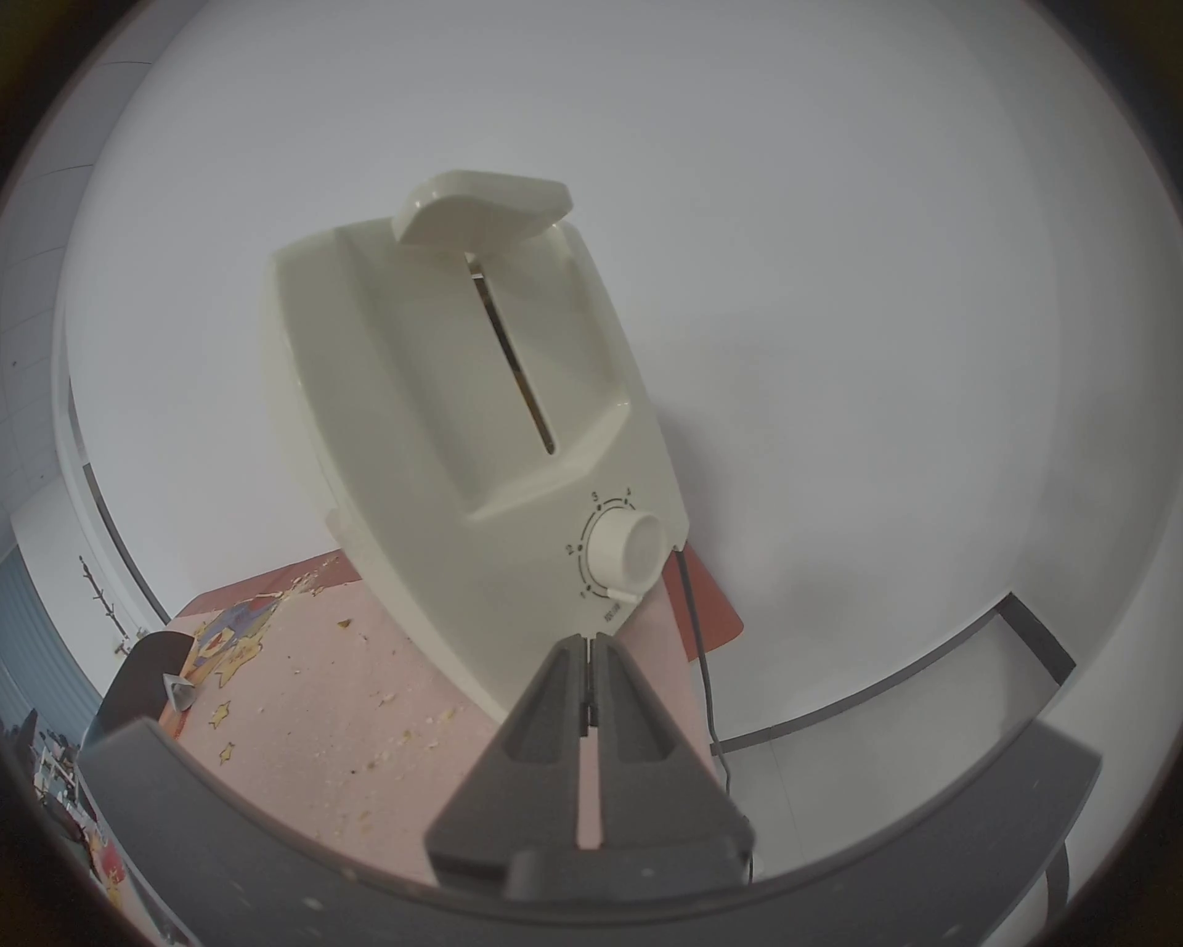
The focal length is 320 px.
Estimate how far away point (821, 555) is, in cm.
33.3
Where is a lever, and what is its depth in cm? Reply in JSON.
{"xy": [483, 208], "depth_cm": 6.2}
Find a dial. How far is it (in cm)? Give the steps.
Location: (621, 553)
Edges: (611, 592), (640, 511)
Apparent size = sqrt((640 - 611)^2 + (592 - 511)^2) = 86 px
Actual size ≈ 2.8 cm
Depth = focal length * actual size / apparent size = 320 * 2.8 / 86 = 10.4 cm
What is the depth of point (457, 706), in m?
0.108
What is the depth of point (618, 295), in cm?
24.1
